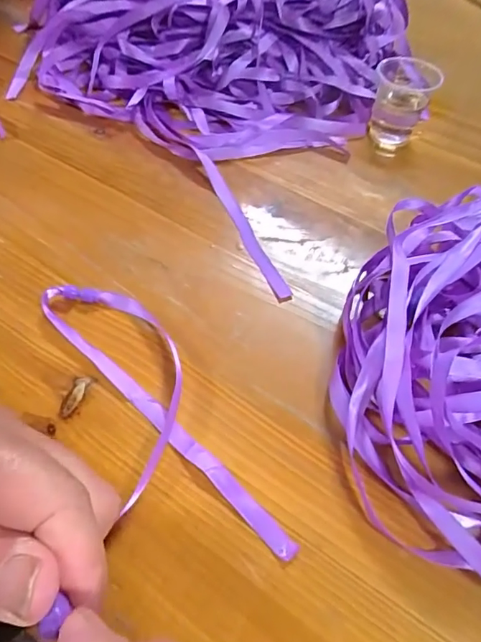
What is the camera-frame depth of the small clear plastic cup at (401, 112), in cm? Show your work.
Edge pixels: (431, 63), (379, 151)
True size across the line of sight ~ 8.4 cm
Size in pixels = sqrt((431 - 379)**2 + (151 - 63)**2) = 102 px
Focal length ~ 470 px
Depth = focal length * true size / size in pixels = 470 * 8.4 / 102 = 38.7 cm
